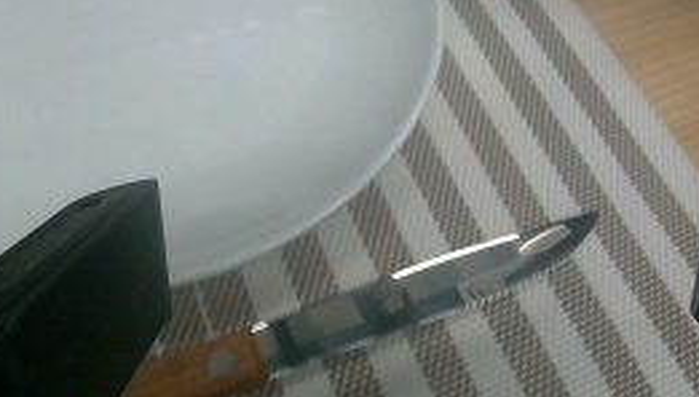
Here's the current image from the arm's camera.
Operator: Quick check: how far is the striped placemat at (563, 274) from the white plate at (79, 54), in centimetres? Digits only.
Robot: 16.0
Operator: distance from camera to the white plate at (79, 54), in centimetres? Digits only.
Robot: 18.2
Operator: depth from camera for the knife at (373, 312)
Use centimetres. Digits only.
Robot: 15.1
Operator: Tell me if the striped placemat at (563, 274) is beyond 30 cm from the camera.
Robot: nope
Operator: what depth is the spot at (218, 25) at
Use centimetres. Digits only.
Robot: 19.2
